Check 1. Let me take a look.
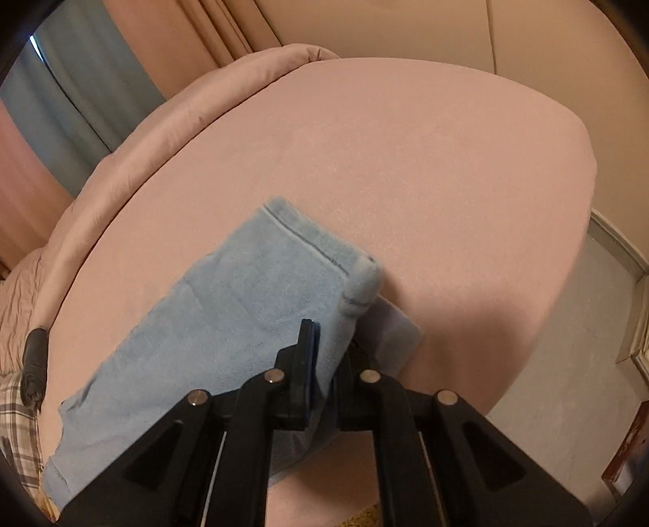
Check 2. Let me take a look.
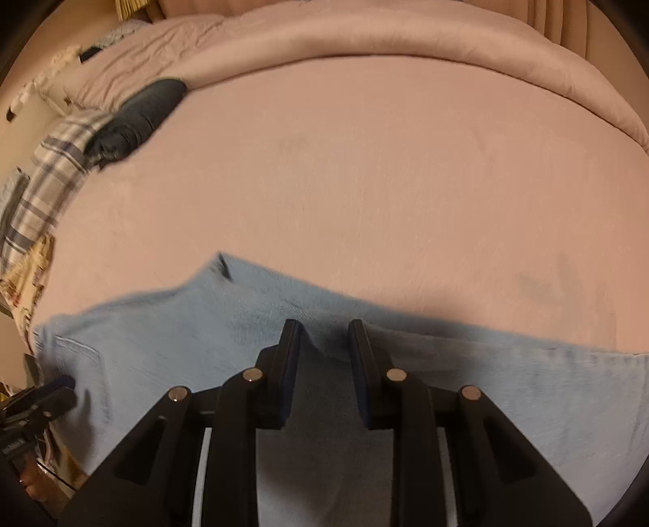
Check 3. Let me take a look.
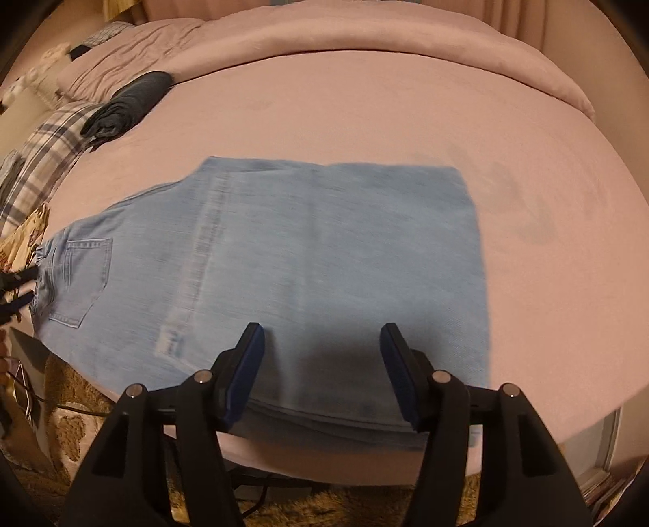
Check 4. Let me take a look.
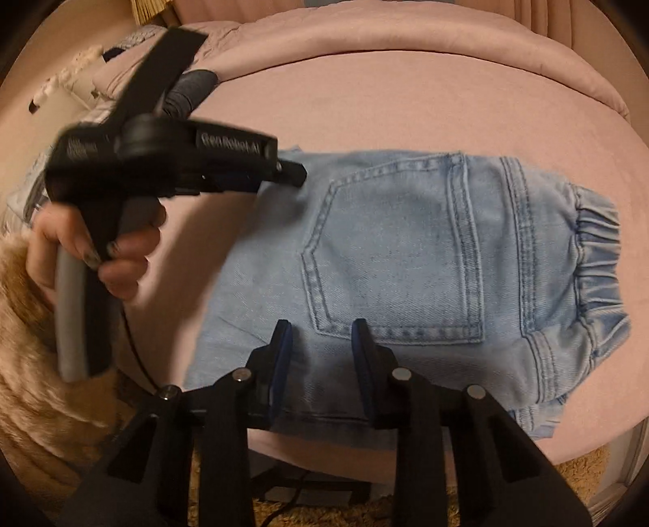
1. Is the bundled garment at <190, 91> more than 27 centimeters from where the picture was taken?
yes
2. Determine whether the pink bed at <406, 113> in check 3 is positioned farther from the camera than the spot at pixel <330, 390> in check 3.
yes
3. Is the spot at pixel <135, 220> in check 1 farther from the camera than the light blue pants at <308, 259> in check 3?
yes
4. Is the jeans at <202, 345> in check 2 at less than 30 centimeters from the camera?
yes
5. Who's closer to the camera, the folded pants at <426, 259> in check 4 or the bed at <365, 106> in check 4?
folded pants
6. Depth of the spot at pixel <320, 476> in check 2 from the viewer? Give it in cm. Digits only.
9.4
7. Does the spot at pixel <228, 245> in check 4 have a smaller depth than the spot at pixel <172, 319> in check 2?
no
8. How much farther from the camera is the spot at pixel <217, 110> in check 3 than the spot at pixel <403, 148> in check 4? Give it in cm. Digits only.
10.1
